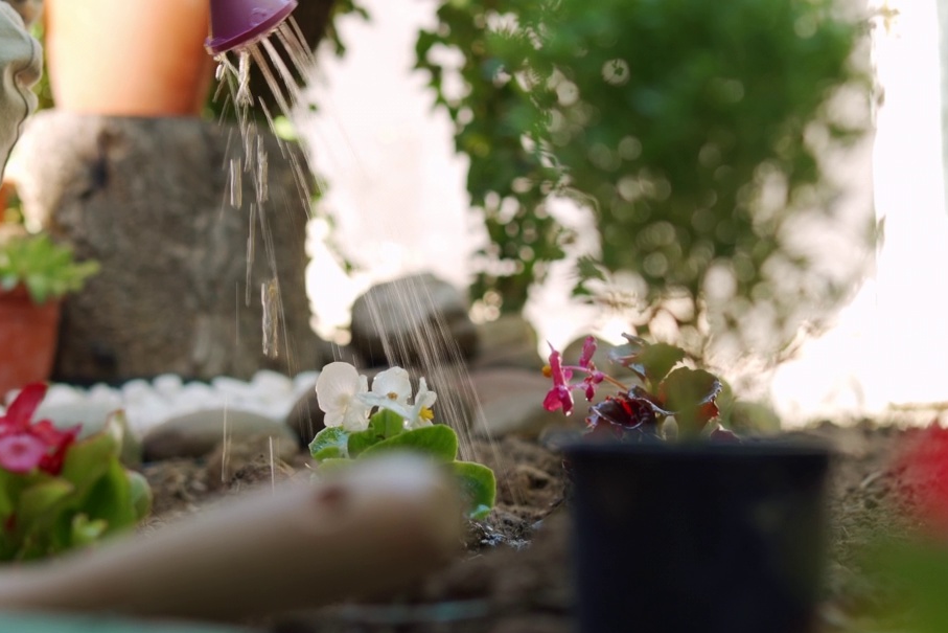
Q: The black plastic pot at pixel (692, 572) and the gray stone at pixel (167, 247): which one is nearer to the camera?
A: The black plastic pot.
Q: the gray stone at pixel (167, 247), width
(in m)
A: 0.33 metres.
